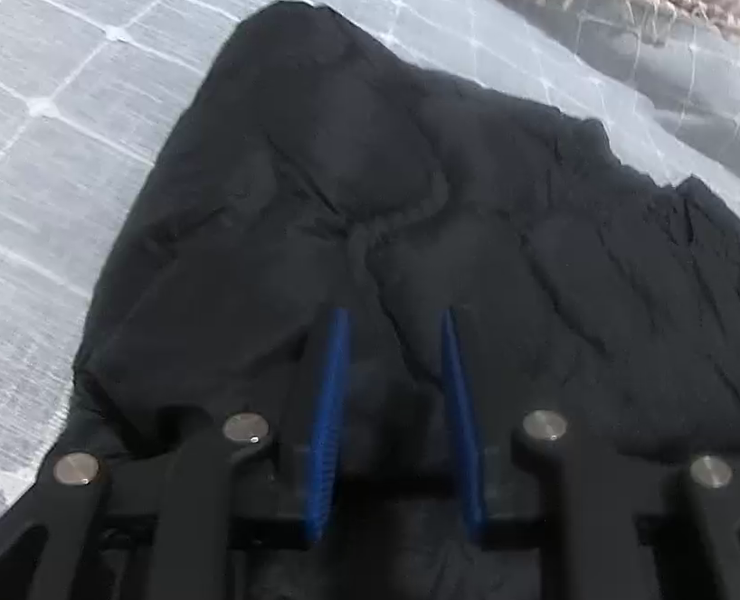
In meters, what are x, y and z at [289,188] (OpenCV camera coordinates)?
(-0.023, -0.032, 0.157)

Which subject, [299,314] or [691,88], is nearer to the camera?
[299,314]

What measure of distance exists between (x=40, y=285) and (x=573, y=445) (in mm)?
159

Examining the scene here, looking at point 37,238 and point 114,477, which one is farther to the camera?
point 37,238

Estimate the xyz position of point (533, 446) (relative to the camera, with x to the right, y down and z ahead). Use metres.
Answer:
(0.022, 0.021, 0.073)

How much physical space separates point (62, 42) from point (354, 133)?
0.160m

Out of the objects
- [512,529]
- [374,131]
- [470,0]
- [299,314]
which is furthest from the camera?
[470,0]

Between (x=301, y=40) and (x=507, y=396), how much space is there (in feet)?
0.562

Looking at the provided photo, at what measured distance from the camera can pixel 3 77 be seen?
0.622ft

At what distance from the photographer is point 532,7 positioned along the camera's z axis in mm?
532

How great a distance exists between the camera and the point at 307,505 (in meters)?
0.068

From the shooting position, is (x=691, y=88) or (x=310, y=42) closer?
(x=310, y=42)

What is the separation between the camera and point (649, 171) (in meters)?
0.419

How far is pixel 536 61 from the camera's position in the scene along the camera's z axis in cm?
46.5

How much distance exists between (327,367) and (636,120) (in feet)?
1.728

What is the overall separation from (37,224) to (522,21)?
21.26 inches

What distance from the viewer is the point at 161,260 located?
128 mm

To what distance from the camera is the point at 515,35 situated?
1.601 ft

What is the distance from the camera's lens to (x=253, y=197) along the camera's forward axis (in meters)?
0.150

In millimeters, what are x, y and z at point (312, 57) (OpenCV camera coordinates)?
(-23, -91, 196)

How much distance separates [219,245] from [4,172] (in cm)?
10.8

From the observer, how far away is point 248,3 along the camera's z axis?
0.310m

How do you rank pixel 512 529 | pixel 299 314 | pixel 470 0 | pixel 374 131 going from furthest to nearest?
pixel 470 0
pixel 374 131
pixel 299 314
pixel 512 529
